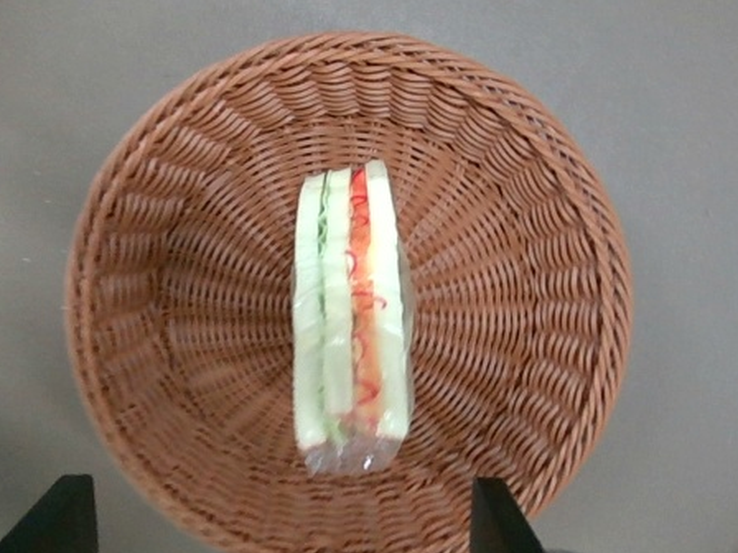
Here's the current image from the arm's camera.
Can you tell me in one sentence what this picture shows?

A wrapped sandwich with white bread and green and red fillings lies in a round brown wicker basket on a grey surface.

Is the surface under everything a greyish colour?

Yes, it's grey.

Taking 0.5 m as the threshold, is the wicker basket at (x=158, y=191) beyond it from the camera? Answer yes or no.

No

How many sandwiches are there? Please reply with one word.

One

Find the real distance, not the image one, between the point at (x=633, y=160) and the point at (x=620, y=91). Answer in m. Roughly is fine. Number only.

0.04

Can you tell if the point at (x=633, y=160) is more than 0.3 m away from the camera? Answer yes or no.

Yes

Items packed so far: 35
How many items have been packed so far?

35 items

